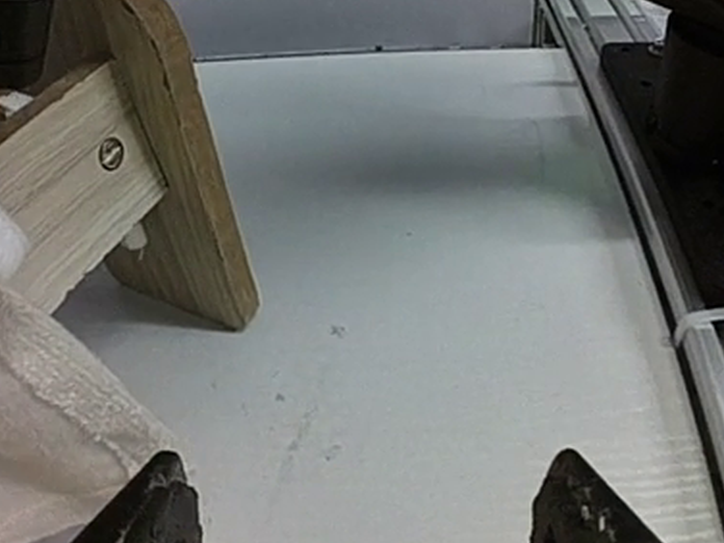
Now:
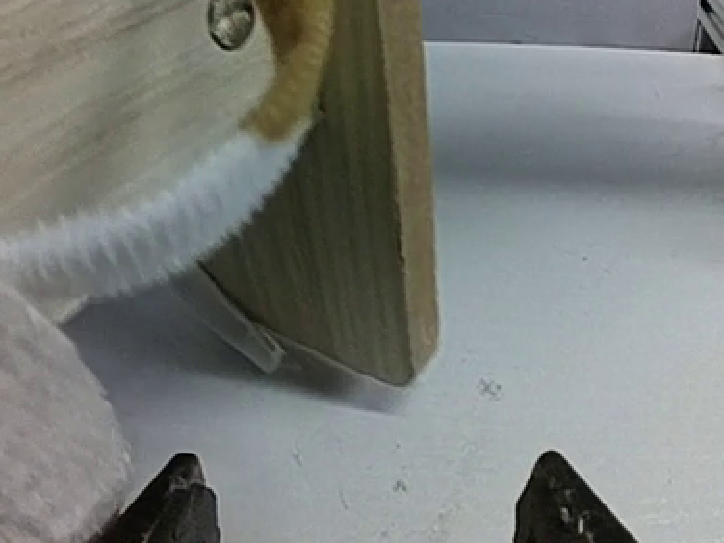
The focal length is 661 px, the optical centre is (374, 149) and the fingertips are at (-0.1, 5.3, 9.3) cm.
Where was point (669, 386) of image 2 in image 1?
[462, 323]
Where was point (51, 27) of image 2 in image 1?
[30, 183]
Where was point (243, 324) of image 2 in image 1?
[139, 297]
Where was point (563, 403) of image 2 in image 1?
[385, 338]
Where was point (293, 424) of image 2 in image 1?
[208, 364]
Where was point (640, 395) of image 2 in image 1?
[440, 331]
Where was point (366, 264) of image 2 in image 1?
[204, 259]
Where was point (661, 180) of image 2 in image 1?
[475, 170]
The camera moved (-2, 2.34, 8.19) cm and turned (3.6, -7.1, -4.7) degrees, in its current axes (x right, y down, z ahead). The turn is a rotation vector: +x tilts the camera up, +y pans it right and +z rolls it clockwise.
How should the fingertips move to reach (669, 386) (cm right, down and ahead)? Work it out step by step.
In image 1: (462, 323)
Lens distortion: too large to triangulate
Estimated depth ≈ 15.4 cm
Right of the camera ≈ 7.7 cm
Down from the camera ≈ 6.2 cm
Offset = (right, down, depth) - fingertips = (7.7, 6.2, 15.4) - (-0.1, 5.3, 9.3) = (7.8, 0.9, 6.1) cm
Would closing now pinch that exact spot? no
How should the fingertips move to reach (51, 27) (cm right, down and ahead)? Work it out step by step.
In image 1: (30, 183)
Lens distortion: significant, but it mostly cancels in the depth
Corrected for the turn = (30, 183) rotated by (-3.6, 7.1, 4.7) degrees = (124, 198)
Parallax in y = 198 - 27 = 171 px
Pixels from centre = 198 - 149 = 49 px
Depth = (focal length * move down - pixels from centre * move ahead) / parallax = (661 * 2.34 - 49 * 8.19) / 171 = (1546.74 - 401.31) / 171 = 1145.43 / 171 = 6.7 cm
Right of the camera ≈ -3.6 cm
Down from the camera ≈ -1.4 cm
Offset = (right, down, depth) - fingertips = (-3.6, -1.4, 6.7) - (-0.1, 5.3, 9.3) = (-3.5, -6.7, -2.6) cm
Would closing now pinch that exact spot? no
